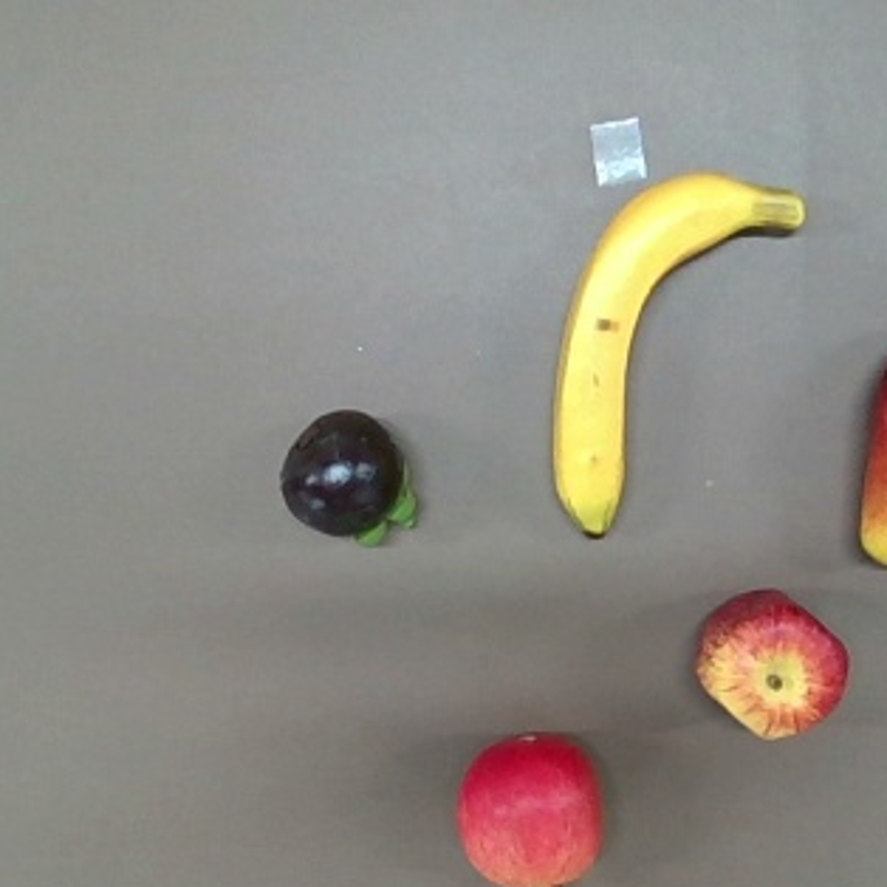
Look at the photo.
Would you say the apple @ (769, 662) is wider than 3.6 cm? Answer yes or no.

yes

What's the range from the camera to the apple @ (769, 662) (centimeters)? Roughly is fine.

52 cm

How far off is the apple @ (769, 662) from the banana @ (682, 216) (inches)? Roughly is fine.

8 in

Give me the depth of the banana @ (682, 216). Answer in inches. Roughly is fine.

20 in

